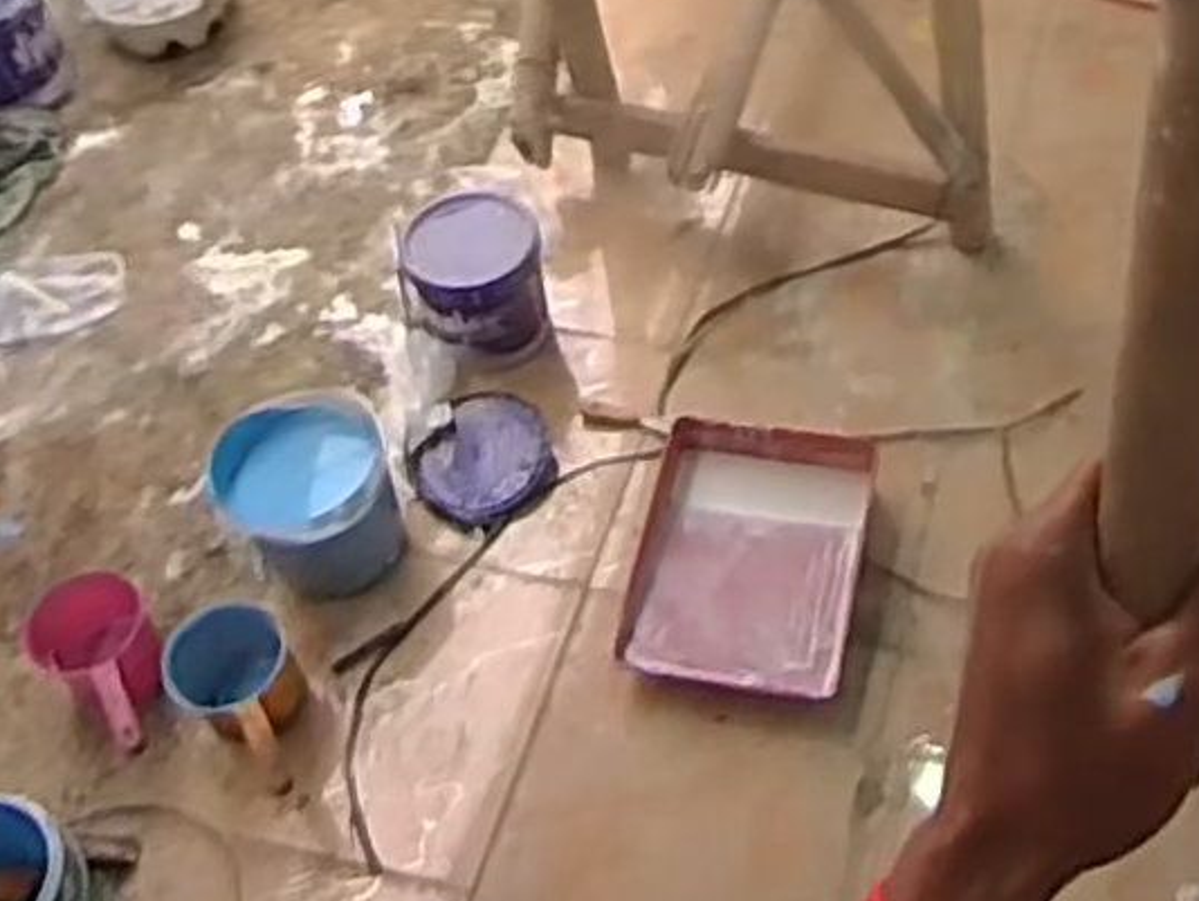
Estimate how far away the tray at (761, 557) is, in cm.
188.7
